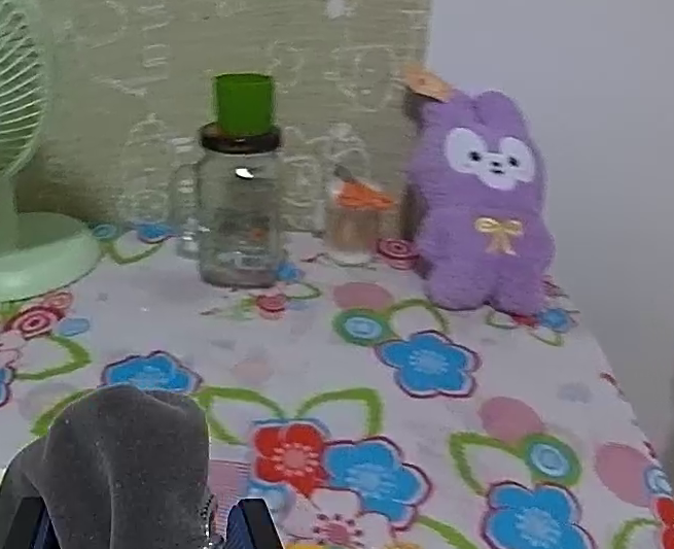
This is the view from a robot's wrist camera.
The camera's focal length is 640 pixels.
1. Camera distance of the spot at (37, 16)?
~40.3 centimetres
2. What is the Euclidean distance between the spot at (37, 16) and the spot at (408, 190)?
~41.9 centimetres
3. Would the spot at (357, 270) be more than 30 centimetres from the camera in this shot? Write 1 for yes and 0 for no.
1
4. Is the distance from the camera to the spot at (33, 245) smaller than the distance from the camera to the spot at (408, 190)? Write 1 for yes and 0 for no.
1
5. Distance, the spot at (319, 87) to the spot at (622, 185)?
~37.0 centimetres
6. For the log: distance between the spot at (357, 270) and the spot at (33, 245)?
~32.0 centimetres
